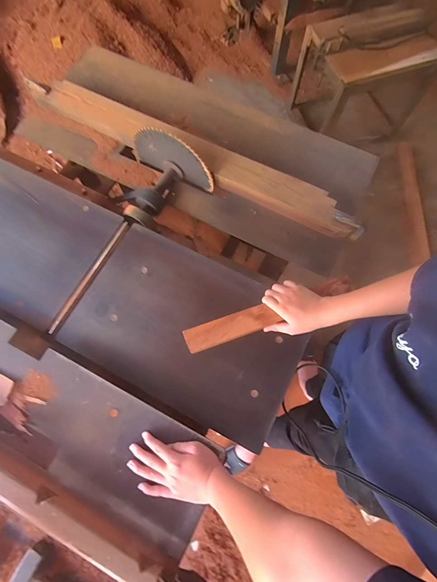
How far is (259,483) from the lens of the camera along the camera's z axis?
1177mm

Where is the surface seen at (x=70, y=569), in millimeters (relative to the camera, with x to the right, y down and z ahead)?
(-238, 450, 464)

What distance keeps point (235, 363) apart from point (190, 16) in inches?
98.73

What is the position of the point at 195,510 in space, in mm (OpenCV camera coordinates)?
(-39, 375, 491)

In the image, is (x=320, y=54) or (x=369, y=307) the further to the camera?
(x=320, y=54)

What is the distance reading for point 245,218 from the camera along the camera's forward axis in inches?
29.89

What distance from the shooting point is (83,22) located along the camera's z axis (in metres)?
1.711

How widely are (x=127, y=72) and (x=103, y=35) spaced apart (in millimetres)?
1239

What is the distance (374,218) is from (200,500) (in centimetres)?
153.0

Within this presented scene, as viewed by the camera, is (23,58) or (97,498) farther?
(23,58)

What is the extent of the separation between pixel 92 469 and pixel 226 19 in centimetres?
270.6

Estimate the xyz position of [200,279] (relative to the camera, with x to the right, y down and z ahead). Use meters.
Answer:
(-0.041, -0.025, 0.644)

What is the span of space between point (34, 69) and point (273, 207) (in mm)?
1931

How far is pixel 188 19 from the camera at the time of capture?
6.505 ft

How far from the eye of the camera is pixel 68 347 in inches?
24.24

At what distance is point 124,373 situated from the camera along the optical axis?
1.971 feet

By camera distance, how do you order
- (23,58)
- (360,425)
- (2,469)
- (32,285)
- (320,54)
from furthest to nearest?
(23,58), (320,54), (32,285), (2,469), (360,425)

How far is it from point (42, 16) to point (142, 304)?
7.165ft

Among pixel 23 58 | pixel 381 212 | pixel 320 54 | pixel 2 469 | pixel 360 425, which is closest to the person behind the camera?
pixel 360 425

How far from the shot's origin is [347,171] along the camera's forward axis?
2.709 feet

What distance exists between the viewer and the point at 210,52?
1.962 m

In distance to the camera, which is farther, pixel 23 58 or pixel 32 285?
pixel 23 58

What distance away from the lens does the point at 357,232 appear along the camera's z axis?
2.366 ft
